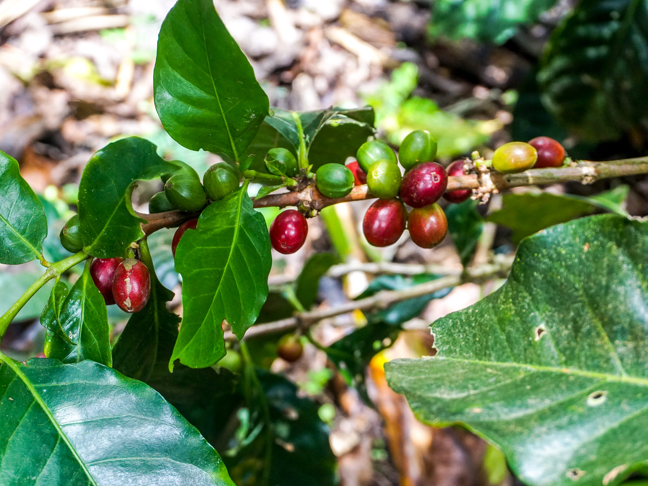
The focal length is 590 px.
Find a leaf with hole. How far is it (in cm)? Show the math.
Pixel: (220, 277)
Edges: (197, 367), (245, 183)
Span in the image = sqrt((245 - 197)^2 + (367 - 183)^2) = 190 px
Physical span: about 5.3 cm
Distance = focal length * physical span / span in the image = 590 * 5.3 / 190 = 16.5 cm
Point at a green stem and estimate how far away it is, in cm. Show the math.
Pixel: (301, 145)
Edges: (295, 111), (305, 174)
Span in the image = sqrt((305 - 295)^2 + (174 - 111)^2) = 64 px
Physical span: about 2.1 cm
Distance = focal length * physical span / span in the image = 590 * 2.1 / 64 = 19.4 cm
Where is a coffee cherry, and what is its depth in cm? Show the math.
Pixel: (131, 286)
Edges: (130, 312), (132, 258)
Span in the image = sqrt((132 - 130)^2 + (312 - 258)^2) = 54 px
Physical span: about 1.5 cm
Distance = focal length * physical span / span in the image = 590 * 1.5 / 54 = 16.4 cm
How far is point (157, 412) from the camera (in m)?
0.16
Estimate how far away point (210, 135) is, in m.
0.17
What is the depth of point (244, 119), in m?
0.17
